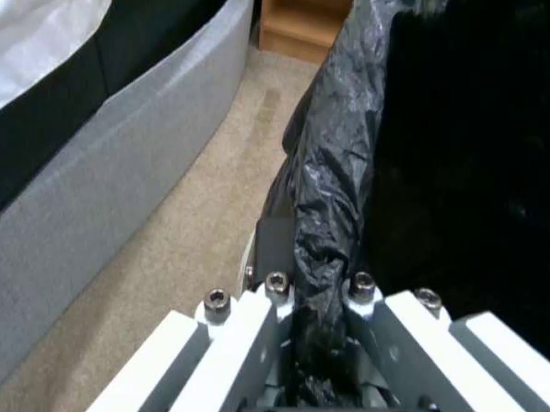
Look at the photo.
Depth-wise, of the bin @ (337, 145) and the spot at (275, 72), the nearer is the bin @ (337, 145).
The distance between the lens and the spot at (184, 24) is 57.2 centimetres.
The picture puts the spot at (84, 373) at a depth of 40.4 centimetres.
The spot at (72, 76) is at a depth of 35.5 centimetres.
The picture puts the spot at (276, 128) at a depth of 79.8 centimetres.
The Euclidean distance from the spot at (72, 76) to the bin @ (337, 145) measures 37.3 centimetres.
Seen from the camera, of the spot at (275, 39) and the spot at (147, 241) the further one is the spot at (275, 39).
